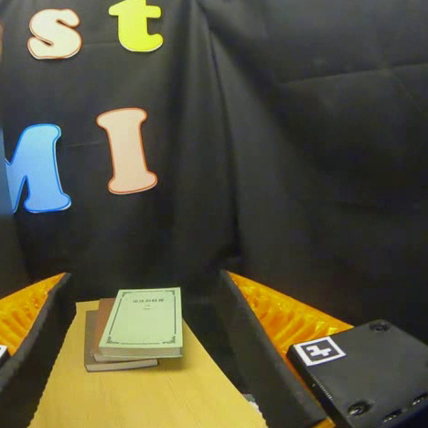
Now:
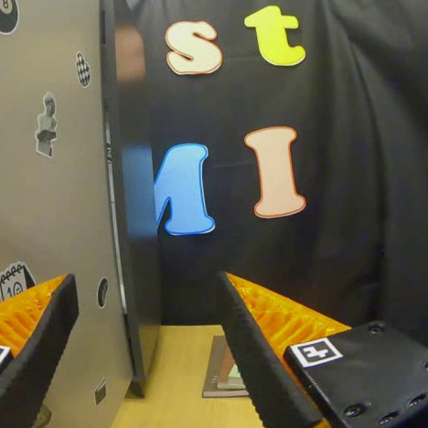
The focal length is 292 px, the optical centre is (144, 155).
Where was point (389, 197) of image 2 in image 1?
[240, 172]
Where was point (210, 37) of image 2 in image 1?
[73, 25]
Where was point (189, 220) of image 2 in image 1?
[46, 198]
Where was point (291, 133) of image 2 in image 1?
[141, 114]
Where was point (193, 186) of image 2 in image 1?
[48, 164]
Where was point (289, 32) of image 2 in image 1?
[150, 21]
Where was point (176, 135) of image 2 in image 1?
[30, 116]
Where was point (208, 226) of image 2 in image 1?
[65, 203]
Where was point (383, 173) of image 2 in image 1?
[234, 150]
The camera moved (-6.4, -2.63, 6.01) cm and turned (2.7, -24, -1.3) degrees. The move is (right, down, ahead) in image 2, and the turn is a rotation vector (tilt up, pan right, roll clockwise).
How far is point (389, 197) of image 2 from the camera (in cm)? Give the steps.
Same point in image 1: (240, 172)
Lens distortion: too large to triangulate
Depth by eye ≈ 57.6 cm
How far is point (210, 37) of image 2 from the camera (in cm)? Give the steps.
Same point in image 1: (73, 25)
Lens distortion: too large to triangulate
Depth by eye ≈ 87.6 cm
